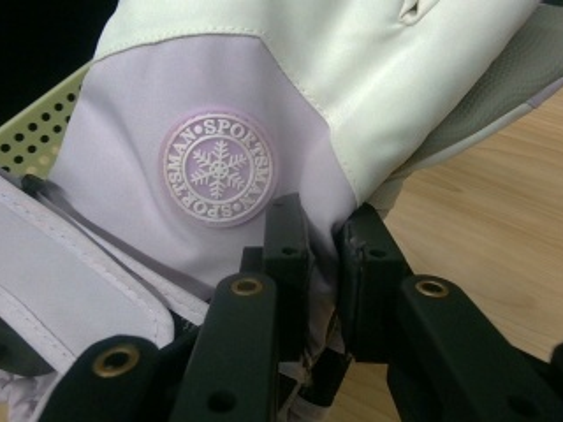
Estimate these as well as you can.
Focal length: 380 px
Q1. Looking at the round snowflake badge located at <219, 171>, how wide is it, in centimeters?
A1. 2.9 centimeters, roughly.

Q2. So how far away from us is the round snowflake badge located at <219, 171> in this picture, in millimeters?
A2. I'd estimate 98 millimeters.

